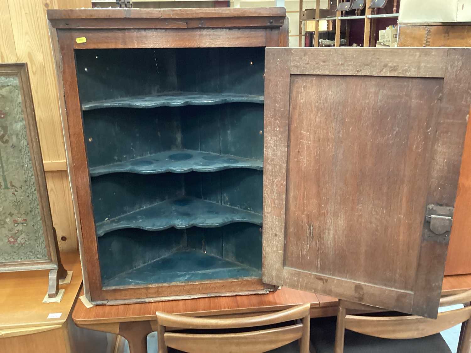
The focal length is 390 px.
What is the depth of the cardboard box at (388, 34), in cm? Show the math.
Opposite edges: (378, 36), (397, 36)
Physical span ≈ 19.1 cm
Apparent span = 397 - 378 = 19 px
Depth = focal length · physical span / apparent span = 390 · 19.1 / 19 = 392.1 cm
